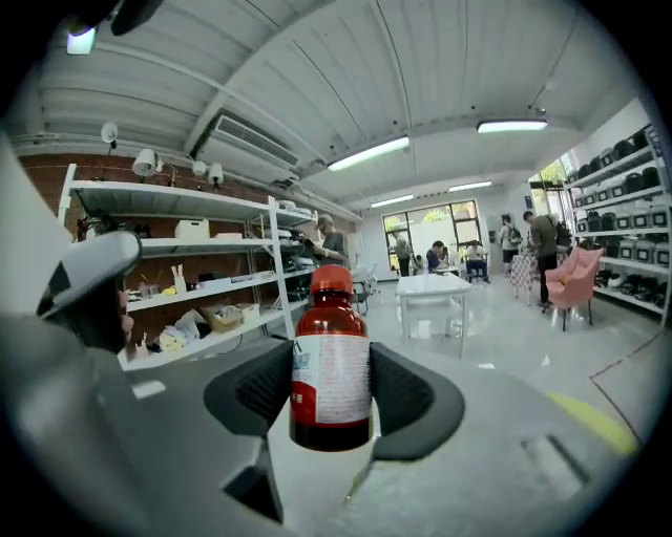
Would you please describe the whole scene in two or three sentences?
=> A gripper holds a small bottle in a bright, white-ceilinged room with long ceiling lights. Shelves loaded with various items line both sides, and a brick wall is visible on the left. Several people are standing or sitting further back, near tables and large windows.
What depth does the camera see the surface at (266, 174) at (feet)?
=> It's roughly 6.9 feet from the lens.
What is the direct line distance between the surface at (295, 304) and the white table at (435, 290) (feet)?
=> Roughly 5.3 feet.
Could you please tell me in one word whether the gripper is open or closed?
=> Closed
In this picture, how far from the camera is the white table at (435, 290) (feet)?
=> Roughly 3.5 feet.
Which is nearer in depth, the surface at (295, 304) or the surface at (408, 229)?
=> The surface at (295, 304), I think.
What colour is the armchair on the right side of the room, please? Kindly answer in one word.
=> Pink
